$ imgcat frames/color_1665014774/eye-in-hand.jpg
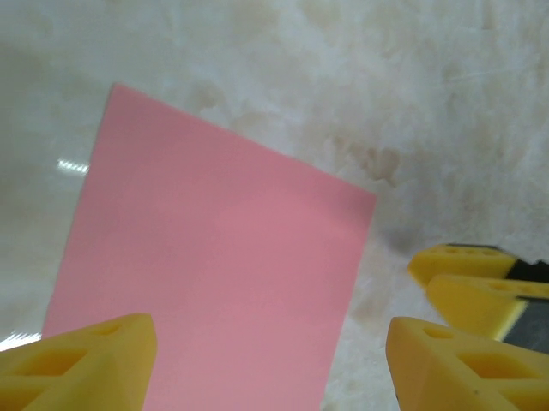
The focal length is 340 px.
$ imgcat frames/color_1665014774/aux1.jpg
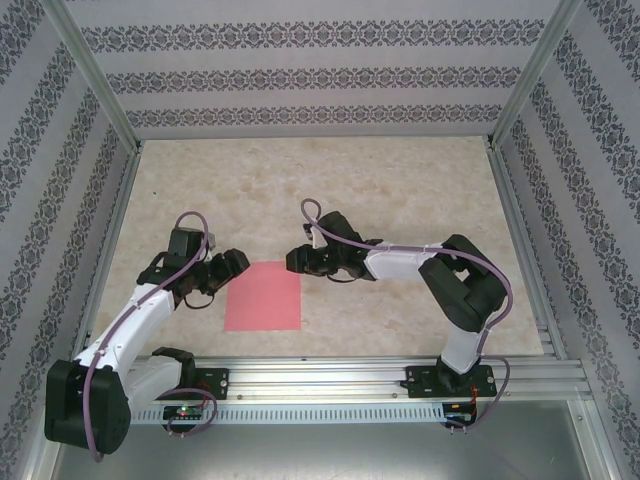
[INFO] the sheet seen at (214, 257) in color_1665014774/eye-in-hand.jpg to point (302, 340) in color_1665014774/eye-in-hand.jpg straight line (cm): 9.6
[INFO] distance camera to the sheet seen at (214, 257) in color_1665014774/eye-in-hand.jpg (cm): 17.9
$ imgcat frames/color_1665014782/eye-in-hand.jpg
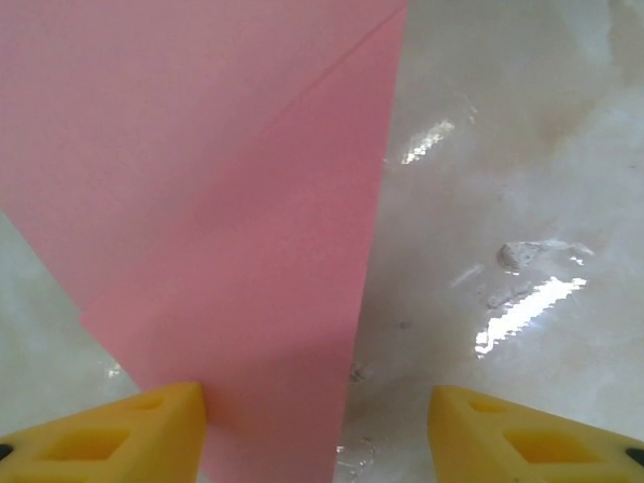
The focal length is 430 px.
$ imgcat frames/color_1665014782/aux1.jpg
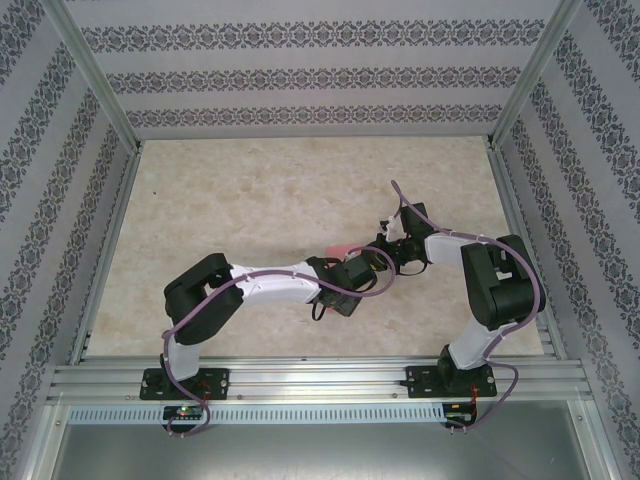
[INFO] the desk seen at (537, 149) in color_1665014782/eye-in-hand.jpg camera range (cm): 9.9
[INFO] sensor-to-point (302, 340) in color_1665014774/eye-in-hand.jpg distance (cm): 22.9
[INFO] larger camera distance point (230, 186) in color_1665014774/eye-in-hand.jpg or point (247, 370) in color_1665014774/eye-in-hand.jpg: point (247, 370) in color_1665014774/eye-in-hand.jpg
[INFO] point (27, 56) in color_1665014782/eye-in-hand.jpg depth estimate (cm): 9.7
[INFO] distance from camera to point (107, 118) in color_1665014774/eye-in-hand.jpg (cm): 13.9
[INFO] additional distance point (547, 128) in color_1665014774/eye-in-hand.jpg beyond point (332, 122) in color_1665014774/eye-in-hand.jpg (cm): 23.8
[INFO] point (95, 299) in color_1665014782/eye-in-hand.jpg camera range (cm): 10.0
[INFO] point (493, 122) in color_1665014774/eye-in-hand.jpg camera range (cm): 35.2
